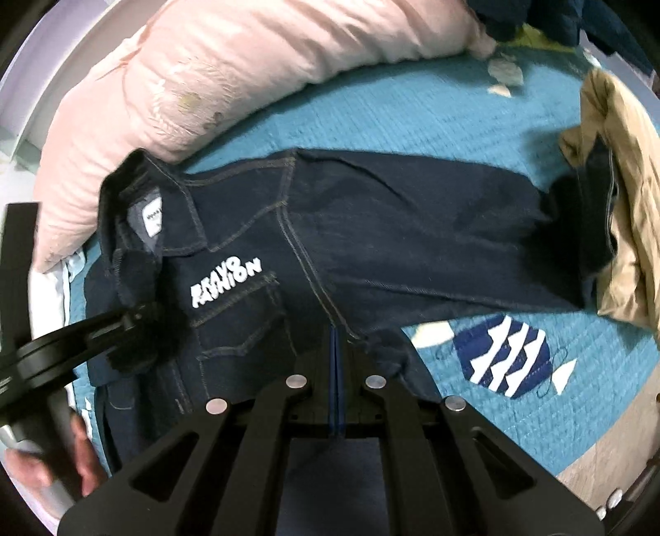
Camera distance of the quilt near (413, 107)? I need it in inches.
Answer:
Depth: 10.3 in.
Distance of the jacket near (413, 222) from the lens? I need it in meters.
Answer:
Close to 0.211 m.
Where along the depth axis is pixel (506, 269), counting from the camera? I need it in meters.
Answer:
It's about 0.175 m away.
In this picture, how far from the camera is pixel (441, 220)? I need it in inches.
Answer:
Pixel (441, 220) sits about 8.1 in away.
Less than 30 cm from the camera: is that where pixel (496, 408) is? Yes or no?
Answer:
yes
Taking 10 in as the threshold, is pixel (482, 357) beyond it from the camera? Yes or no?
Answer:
no
